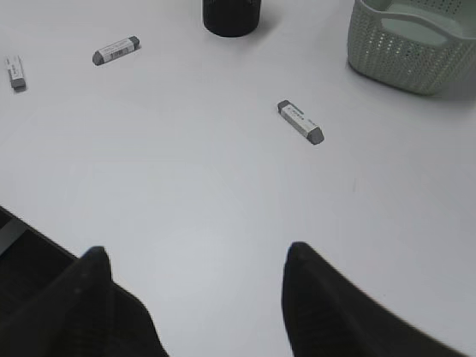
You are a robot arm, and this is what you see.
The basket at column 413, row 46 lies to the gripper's right.
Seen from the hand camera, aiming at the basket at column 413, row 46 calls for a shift up.
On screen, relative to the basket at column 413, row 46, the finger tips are lower.
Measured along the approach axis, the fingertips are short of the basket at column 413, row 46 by 36.0 cm.
